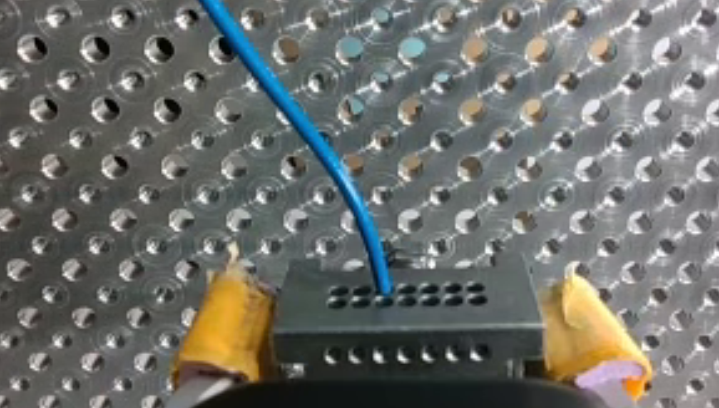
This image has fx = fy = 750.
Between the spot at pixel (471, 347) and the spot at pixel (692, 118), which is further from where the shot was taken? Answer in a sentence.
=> Looking at the spot at pixel (692, 118) and the spot at pixel (471, 347), the one further back is the spot at pixel (692, 118).
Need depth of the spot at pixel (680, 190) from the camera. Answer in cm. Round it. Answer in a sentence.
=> The z-distance from the camera to the spot at pixel (680, 190) is 26 centimeters.
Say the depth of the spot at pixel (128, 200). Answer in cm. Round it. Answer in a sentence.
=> Seen from the camera, the spot at pixel (128, 200) lies at a depth of 27 centimeters.
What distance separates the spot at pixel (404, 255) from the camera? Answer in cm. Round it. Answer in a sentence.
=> The camera depth at the spot at pixel (404, 255) is 26 centimeters.
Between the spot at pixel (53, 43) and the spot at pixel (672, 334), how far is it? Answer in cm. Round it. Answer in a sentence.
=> A straight line from the spot at pixel (672, 334) to the spot at pixel (53, 43) would be 24 centimeters long.
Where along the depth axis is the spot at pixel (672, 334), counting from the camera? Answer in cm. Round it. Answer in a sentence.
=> The spot at pixel (672, 334) has a depth from the camera of 28 centimeters.
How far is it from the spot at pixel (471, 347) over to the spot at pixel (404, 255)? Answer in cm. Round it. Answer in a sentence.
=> distance from the spot at pixel (471, 347) to the spot at pixel (404, 255) is roughly 16 centimeters
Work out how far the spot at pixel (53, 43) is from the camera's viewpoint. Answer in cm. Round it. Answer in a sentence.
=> The estimated depth of the spot at pixel (53, 43) from the camera is 24 centimeters.
